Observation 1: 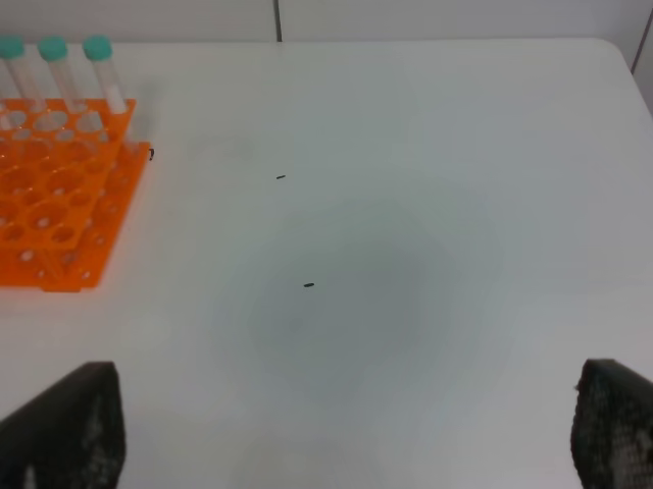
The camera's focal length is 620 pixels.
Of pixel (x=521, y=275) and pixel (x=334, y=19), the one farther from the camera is pixel (x=334, y=19).
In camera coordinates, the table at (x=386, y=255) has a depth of 491 millimetres.
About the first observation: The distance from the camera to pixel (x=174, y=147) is 579 millimetres.
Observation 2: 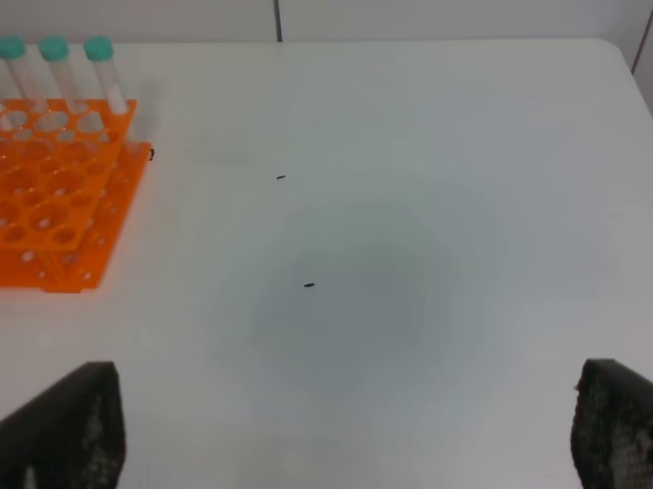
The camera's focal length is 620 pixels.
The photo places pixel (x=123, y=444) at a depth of 122 millimetres.
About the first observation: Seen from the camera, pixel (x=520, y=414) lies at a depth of 403 millimetres.
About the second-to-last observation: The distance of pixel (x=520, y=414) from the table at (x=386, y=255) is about 154 millimetres.
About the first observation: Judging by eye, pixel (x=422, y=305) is 460 millimetres from the camera.
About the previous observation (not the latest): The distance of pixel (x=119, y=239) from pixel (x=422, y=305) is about 247 millimetres.
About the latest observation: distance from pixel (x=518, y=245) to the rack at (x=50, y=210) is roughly 360 millimetres
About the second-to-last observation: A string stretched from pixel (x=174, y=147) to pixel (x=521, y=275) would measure 329 millimetres.
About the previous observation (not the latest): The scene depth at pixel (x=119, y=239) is 506 millimetres.
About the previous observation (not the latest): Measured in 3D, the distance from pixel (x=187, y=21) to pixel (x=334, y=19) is 160 millimetres.
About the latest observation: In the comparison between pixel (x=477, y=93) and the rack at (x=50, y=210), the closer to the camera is the rack at (x=50, y=210).
